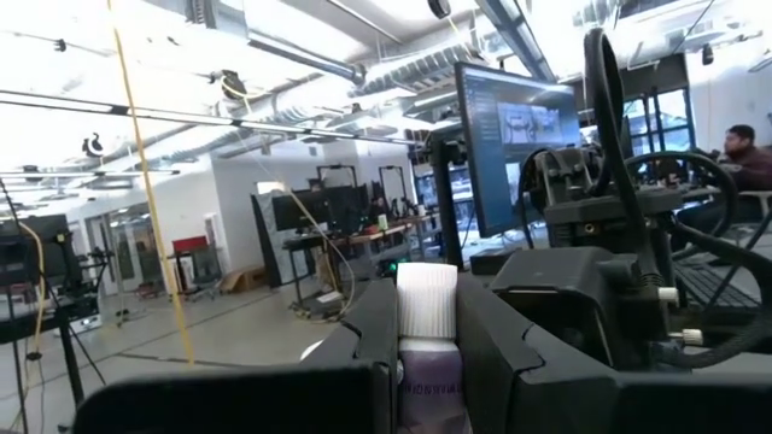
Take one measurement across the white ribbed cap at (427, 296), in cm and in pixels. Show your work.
Actual size ≈ 1.8 cm
Endpoints: (427, 263), (427, 336)
Apparent size = 336 - 263 = 73 px
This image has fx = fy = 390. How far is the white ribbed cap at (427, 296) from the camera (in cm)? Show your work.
Distance from the camera = focal length × actual size / apparent size = 390 × 1.8 / 73 = 9.6 cm
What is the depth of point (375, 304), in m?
0.09
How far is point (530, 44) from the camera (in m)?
4.50
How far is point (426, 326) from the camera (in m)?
0.09
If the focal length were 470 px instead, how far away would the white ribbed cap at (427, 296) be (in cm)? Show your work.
Distance from the camera = focal length × actual size / apparent size = 470 × 1.8 / 73 = 11.6 cm
